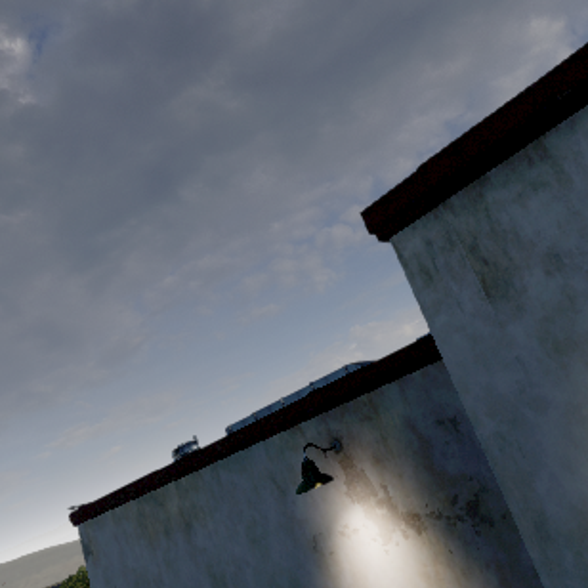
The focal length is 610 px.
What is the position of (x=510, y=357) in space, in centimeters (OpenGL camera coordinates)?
(133, -37, -377)

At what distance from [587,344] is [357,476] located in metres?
4.13

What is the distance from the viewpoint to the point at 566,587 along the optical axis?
12.1 feet

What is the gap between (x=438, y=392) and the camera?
241 inches

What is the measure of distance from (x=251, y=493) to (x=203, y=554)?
5.70 ft

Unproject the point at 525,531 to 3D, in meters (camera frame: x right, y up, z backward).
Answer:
(1.41, -1.41, -3.84)

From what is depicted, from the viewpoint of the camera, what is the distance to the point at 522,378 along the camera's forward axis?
3.73m

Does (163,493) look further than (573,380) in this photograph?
Yes

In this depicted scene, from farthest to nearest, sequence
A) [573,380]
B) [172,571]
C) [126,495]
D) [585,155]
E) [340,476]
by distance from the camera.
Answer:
1. [126,495]
2. [172,571]
3. [340,476]
4. [573,380]
5. [585,155]

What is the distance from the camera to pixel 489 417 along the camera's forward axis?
3.93 m

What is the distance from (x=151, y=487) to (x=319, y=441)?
4209 mm

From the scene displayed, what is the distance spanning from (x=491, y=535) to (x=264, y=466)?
327cm

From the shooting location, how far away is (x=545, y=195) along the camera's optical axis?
3.47 meters

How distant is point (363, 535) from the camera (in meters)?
7.09

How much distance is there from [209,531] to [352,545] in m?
2.94

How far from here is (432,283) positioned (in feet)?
13.5

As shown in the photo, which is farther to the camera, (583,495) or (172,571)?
(172,571)

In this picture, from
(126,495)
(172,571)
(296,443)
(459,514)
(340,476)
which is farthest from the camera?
(126,495)

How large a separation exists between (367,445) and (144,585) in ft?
20.4

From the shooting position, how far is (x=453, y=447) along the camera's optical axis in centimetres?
607

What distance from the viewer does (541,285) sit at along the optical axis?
11.7 ft

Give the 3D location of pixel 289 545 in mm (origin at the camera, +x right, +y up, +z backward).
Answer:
(-45, -3093, -8073)

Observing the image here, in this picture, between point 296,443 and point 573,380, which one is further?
point 296,443
